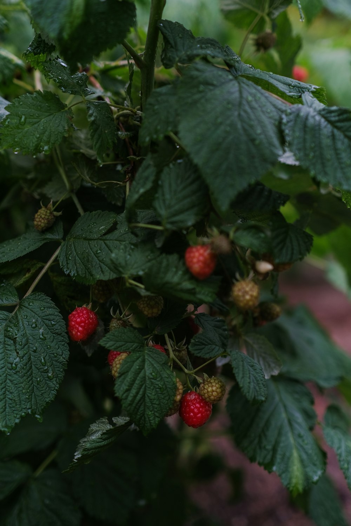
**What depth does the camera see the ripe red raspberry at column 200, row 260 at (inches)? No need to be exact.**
That's 12 inches.

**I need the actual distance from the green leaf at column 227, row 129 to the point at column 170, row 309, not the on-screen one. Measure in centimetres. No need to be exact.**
My estimate is 12 centimetres.

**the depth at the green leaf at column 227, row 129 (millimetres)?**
Estimated at 292 millimetres.

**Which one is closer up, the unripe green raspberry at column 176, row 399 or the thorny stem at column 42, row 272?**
The unripe green raspberry is the nearer one.

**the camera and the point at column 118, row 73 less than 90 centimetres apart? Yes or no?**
Yes

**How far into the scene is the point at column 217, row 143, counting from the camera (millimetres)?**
Its depth is about 288 millimetres.

